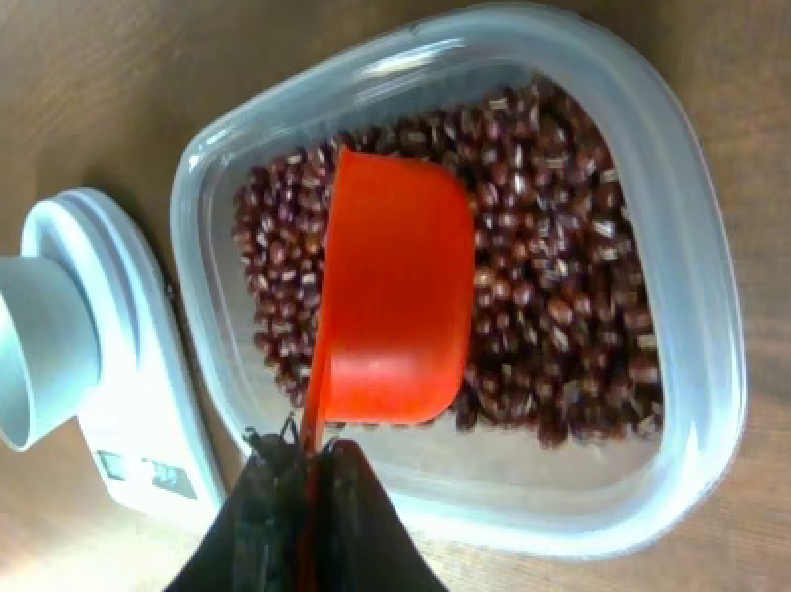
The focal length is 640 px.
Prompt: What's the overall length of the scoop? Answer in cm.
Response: The span of the scoop along its longest direction is 5.8 cm.

